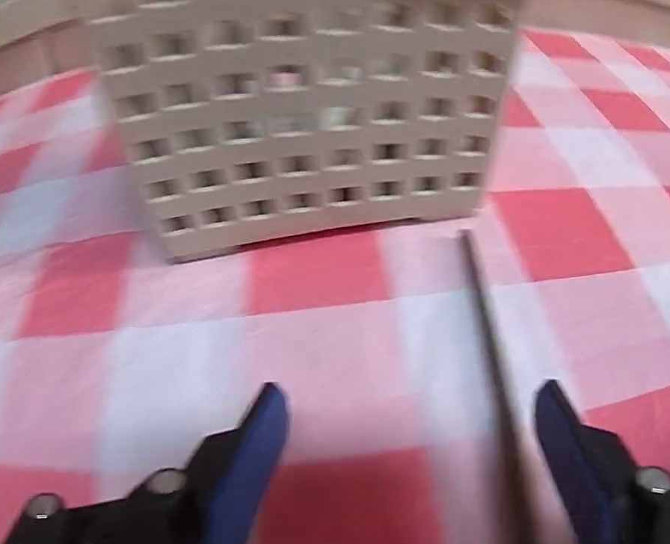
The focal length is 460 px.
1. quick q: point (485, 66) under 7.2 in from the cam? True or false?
True
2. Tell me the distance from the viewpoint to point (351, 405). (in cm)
14.8 cm
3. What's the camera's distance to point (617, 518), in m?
0.061 m
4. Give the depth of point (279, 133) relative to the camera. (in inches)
6.0 in
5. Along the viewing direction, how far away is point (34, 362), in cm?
16.5 cm
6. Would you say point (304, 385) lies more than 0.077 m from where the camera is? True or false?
True
